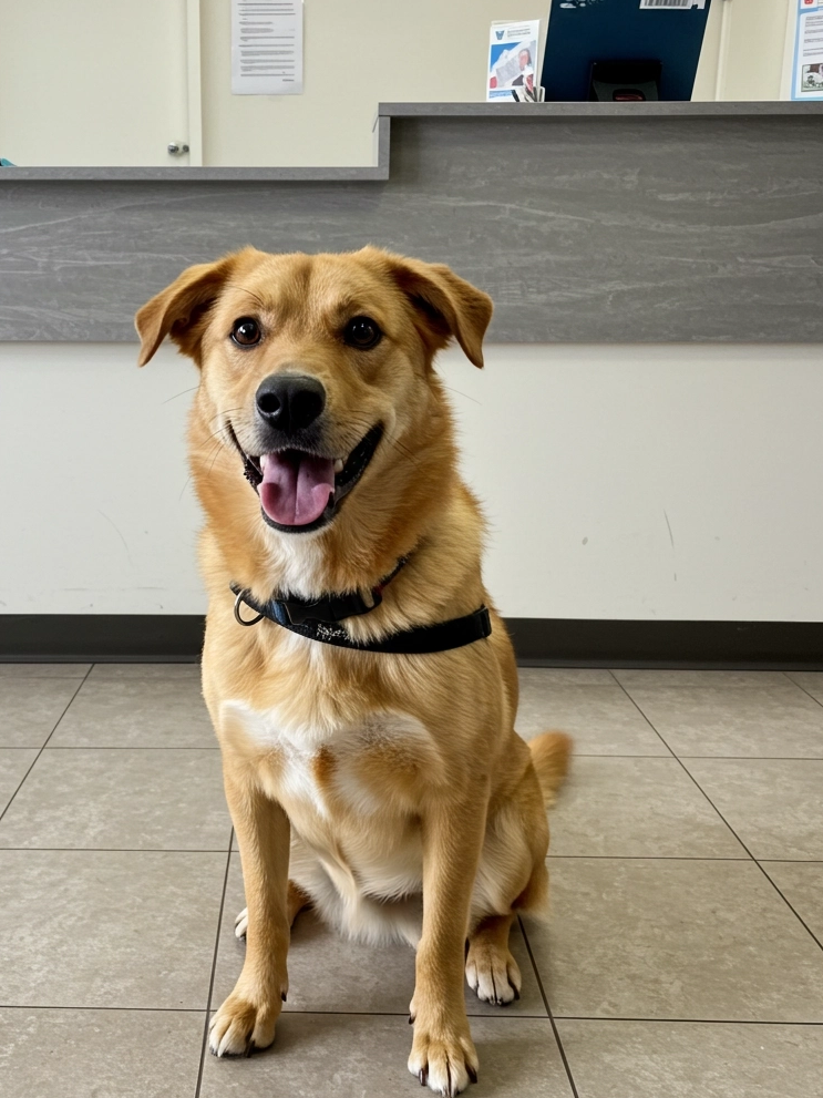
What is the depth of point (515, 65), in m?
2.77
